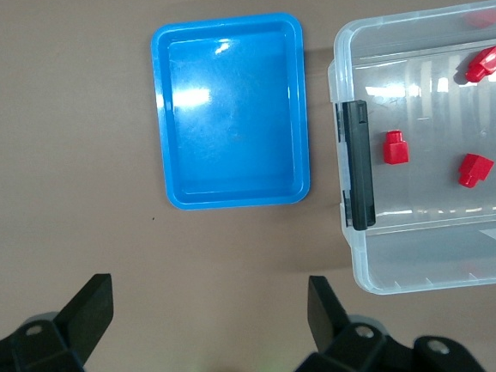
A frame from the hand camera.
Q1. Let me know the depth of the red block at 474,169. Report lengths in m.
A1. 0.581 metres.

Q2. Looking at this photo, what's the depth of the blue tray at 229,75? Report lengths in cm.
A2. 60.6 centimetres.

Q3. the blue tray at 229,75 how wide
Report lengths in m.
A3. 0.263 metres.

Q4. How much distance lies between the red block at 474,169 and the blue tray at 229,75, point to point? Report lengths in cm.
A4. 46.6 centimetres.

